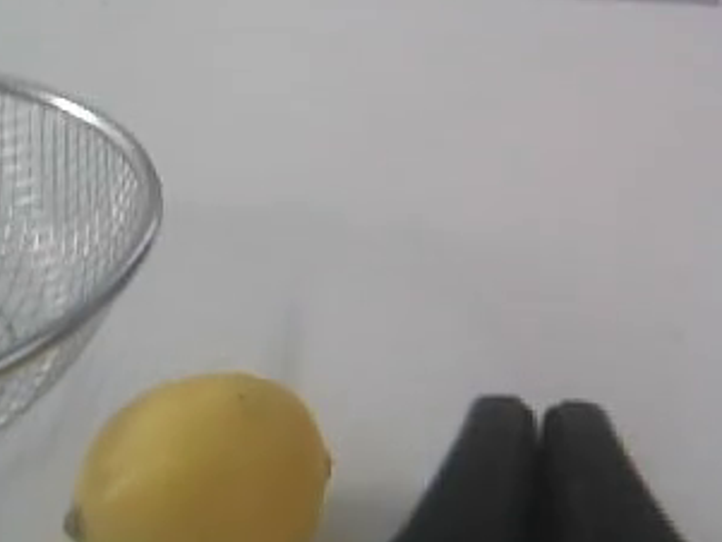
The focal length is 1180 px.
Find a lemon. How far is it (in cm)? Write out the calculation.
Pixel: (200, 480)
Edge pixels: (84, 456), (319, 514)
Apparent span = sqrt((319 - 84)^2 + (514 - 456)^2) = 242 px
Physical span: about 6.1 cm
Distance from the camera = focal length * physical span / apparent span = 1180 * 6.1 / 242 = 29.7 cm
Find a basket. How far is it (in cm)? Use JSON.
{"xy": [109, 154], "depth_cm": 39.5}
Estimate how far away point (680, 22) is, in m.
0.720
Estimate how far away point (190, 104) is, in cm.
57.9
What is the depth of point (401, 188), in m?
0.520
